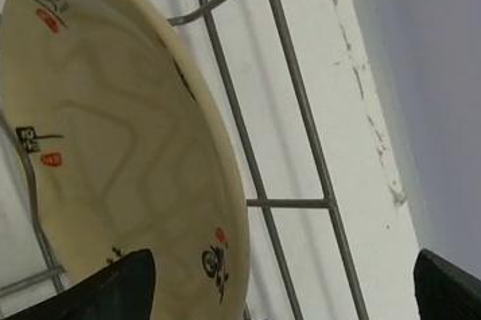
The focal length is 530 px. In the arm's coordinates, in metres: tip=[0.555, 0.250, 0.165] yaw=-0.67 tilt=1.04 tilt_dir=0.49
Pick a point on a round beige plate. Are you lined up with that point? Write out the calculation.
Round beige plate: at (113, 116)
Where the gripper would land if lowered straight down: (234, 243)
Gap right in the image ≈ -0.027 m
Gap up in the image ≈ 0.045 m
Image right, in the arm's axes = (cos(yaw), sin(yaw)) = (cos(-0.67), sin(-0.67)) = (0.784, -0.621)
Image up, in the arm's axes = (-sin(yaw), cos(yaw)) = (0.621, 0.784)
Move = gap right × image right + gap up × image up = -0.027 × (0.784, -0.621) + 0.045 × (0.621, 0.784) = (0.007, 0.052) m
New position = tip + move = (0.555, 0.250) + (0.007, 0.052) = (0.562, 0.302) m
Length of the move = √(0.007² + 0.052²) = 0.052 m
Lined up (within 0.02 m)? 0.052 ≥ 0.02, so no
